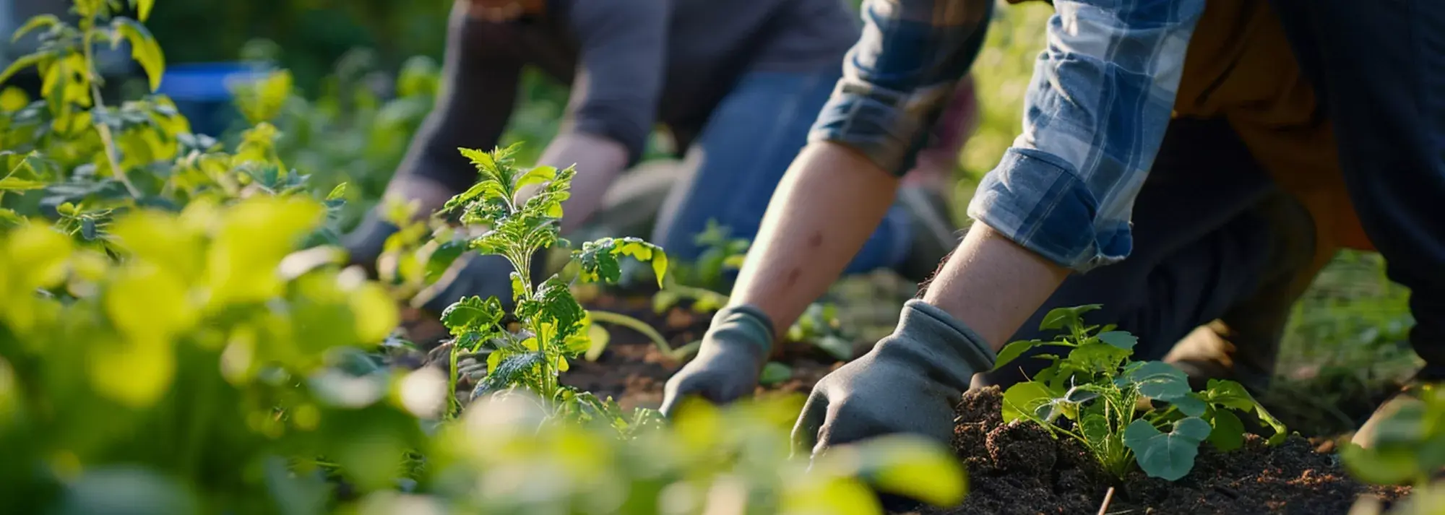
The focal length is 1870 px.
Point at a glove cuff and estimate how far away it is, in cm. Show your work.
Location: (943, 340)
Endpoints: (902, 314), (990, 369)
Apparent size = √((990 - 902)² + (369 - 314)²) = 104 px
Real size ≈ 8.5 cm
Distance = focal length × real size / apparent size = 1870 × 8.5 / 104 = 152.8 cm
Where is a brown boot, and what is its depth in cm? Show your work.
Location: (1257, 311)
Endpoints: (1202, 386), (1308, 211)
Apparent size = √((1308 - 1202)² + (386 - 211)²) = 205 px
Real size ≈ 22.9 cm
Distance = focal length × real size / apparent size = 1870 × 22.9 / 205 = 208.9 cm
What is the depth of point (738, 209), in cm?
261.7
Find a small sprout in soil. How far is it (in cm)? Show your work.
Location: (1126, 401)
Endpoints: (998, 357), (1282, 438)
Apparent size = √((1282 - 998)² + (438 - 357)²) = 295 px
Real size ≈ 24.4 cm
Distance = focal length × real size / apparent size = 1870 × 24.4 / 295 = 154.7 cm
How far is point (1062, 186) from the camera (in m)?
1.51
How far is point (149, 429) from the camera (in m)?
1.05
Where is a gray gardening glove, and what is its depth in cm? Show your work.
Location: (896, 383)
Endpoints: (793, 443), (980, 337)
Apparent size = √((980 - 793)² + (443 - 337)²) = 215 px
Real size ≈ 17.4 cm
Distance = focal length × real size / apparent size = 1870 × 17.4 / 215 = 151.3 cm
